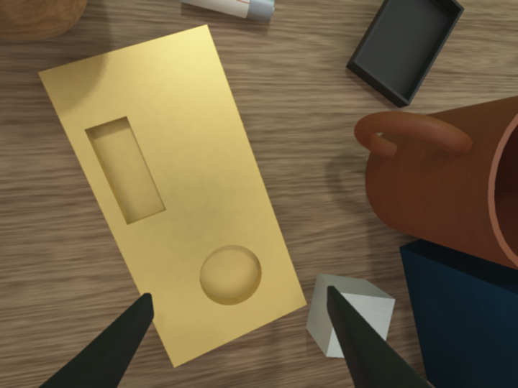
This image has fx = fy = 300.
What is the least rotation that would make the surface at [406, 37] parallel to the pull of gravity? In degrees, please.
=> 90
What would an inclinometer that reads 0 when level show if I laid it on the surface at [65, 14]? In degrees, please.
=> 79
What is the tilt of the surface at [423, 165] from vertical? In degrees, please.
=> 0
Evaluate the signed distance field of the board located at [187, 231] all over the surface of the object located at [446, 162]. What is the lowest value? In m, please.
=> 0.057
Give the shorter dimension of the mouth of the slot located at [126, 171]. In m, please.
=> 0.022
